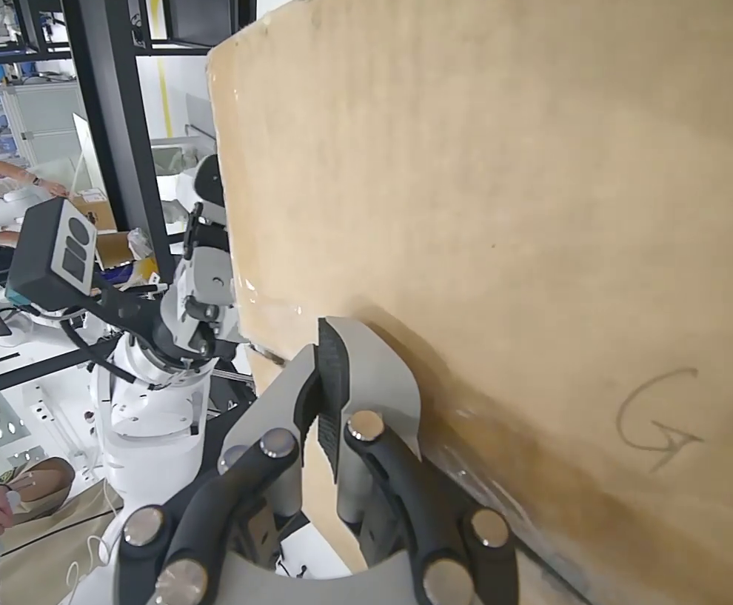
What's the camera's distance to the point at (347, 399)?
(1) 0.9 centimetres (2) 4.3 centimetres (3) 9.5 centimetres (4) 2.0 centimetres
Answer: 3
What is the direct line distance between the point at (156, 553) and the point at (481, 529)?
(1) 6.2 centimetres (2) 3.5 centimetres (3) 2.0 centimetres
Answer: 1
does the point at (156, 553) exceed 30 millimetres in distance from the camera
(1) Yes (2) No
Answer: 1
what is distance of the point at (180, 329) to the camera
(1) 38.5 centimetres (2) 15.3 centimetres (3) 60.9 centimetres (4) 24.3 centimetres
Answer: 4
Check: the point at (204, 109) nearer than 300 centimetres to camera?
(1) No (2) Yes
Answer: 2
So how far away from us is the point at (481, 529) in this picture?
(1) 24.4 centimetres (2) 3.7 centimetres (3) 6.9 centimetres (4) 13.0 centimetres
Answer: 3
